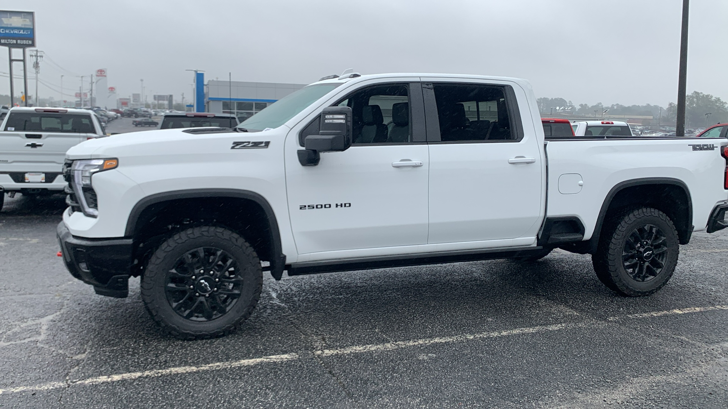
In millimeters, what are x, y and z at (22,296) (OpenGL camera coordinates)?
(-3125, -849, -5137)

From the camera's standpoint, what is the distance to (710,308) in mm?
5145

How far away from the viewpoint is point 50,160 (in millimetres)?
8883

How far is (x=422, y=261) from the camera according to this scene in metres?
4.64

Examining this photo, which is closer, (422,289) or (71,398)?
(71,398)

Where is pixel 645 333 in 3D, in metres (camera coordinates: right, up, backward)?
(2.24, -1.03, -4.46)

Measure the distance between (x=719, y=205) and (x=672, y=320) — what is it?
151 cm

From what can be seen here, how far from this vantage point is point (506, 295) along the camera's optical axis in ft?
18.1

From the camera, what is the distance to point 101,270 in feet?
12.6

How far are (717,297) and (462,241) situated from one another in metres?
2.82

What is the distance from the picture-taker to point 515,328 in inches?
179

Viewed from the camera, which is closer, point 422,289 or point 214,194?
point 214,194

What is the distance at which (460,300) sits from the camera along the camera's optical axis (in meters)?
5.32

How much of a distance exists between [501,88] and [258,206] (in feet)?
7.88

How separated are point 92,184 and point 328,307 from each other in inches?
88.1

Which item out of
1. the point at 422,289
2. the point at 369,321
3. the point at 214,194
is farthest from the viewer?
the point at 422,289

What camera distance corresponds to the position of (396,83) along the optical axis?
4.57m

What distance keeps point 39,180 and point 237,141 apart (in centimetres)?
642

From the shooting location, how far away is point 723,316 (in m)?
4.93

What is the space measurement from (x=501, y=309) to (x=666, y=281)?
1758mm

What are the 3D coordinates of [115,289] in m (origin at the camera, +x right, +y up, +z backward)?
(-1.75, -0.60, -3.94)

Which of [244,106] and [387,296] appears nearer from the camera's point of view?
[387,296]

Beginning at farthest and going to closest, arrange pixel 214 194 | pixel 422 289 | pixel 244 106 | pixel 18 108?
1. pixel 244 106
2. pixel 18 108
3. pixel 422 289
4. pixel 214 194
